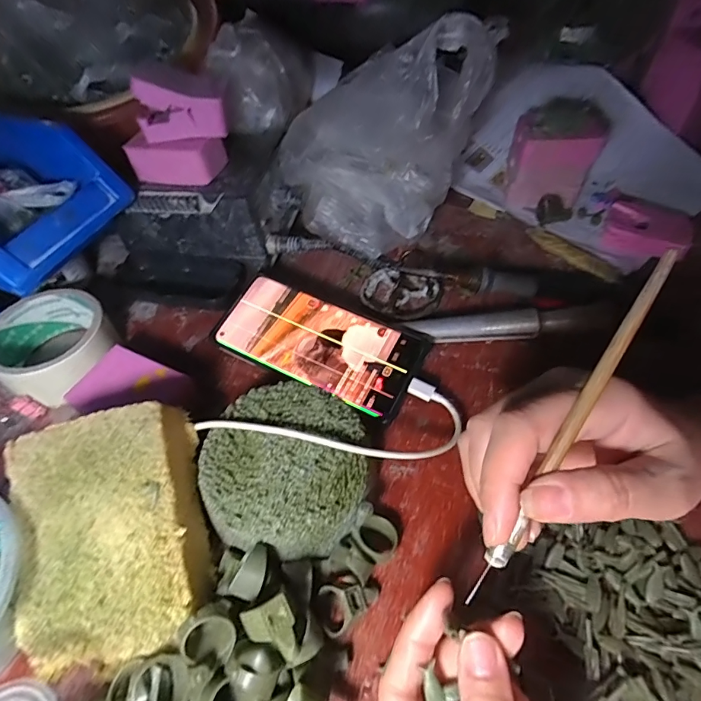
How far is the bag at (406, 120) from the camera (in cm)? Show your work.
Edge pixels: (464, 12), (363, 254)
Physical size across the line of sight: about 22.1 cm
Size in pixels = sqrt((464 - 363)^2 + (254 - 12)^2) = 262 px
Focal length: about 460 px
Depth = focal length * physical size / size in pixels = 460 * 22.1 / 262 = 38.8 cm
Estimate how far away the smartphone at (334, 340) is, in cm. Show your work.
Edge pixels: (235, 303), (409, 383)
Physical size across the line of sight: about 15.0 cm
Size in pixels = sqrt((409 - 235)^2 + (383 - 303)^2) = 192 px
Depth = focal length * physical size / size in pixels = 460 * 15.0 / 192 = 35.9 cm
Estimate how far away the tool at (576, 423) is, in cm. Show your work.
Edge pixels: (675, 249), (467, 604)
Physical size across the line of sight: about 16.2 cm
Size in pixels = sqrt((675 - 467)^2 + (604 - 249)^2) = 411 px
Depth = focal length * physical size / size in pixels = 460 * 16.2 / 411 = 18.1 cm
